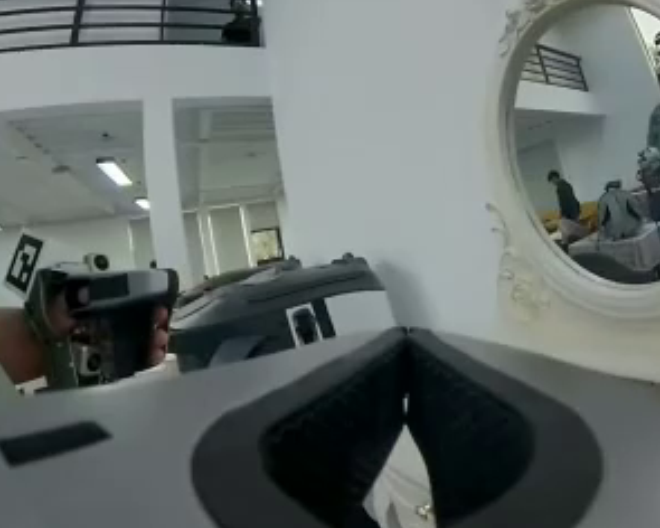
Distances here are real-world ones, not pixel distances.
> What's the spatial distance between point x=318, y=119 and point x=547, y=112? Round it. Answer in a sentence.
distance from point x=318, y=119 to point x=547, y=112 is roughly 1.3 m
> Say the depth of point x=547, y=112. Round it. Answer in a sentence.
The picture puts point x=547, y=112 at a depth of 0.6 m.
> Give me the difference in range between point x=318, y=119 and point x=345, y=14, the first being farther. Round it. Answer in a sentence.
Compared with point x=345, y=14, point x=318, y=119 is farther from the lens by 0.5 m.
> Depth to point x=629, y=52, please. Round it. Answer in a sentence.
In this image, the depth of point x=629, y=52 is roughly 0.4 m.
